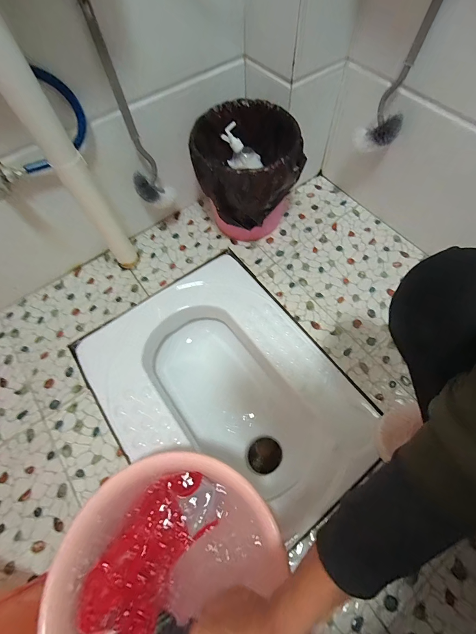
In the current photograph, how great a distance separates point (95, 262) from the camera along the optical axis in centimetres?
76.8

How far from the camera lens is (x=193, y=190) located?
817mm

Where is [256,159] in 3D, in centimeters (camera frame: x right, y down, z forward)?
(4.5, -38.9, 72.9)

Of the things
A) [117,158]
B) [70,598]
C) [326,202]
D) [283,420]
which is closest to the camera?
[70,598]

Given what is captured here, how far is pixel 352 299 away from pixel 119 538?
2.014 ft

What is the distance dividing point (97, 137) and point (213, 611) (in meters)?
0.74

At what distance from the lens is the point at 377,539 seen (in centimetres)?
28.0

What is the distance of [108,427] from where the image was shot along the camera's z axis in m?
0.61

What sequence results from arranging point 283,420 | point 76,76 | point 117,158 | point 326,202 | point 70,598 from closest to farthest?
point 70,598 < point 76,76 < point 117,158 < point 283,420 < point 326,202

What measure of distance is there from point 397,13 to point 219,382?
0.97m

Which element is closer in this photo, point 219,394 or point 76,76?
point 76,76

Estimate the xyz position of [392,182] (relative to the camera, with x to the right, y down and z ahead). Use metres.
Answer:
(0.323, -0.284, 0.623)

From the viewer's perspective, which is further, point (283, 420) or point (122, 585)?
point (283, 420)

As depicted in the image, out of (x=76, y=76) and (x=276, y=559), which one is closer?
(x=276, y=559)

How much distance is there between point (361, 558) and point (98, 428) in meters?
0.50

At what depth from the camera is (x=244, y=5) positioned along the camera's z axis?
0.56 meters

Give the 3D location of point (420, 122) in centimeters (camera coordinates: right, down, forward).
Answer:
(34.4, -36.7, 55.2)

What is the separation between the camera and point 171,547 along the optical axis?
456 mm

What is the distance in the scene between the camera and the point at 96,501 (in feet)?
1.56

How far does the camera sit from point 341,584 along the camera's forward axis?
0.28 meters

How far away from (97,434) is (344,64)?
898 mm

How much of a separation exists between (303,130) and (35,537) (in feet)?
3.41

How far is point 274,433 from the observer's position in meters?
0.73
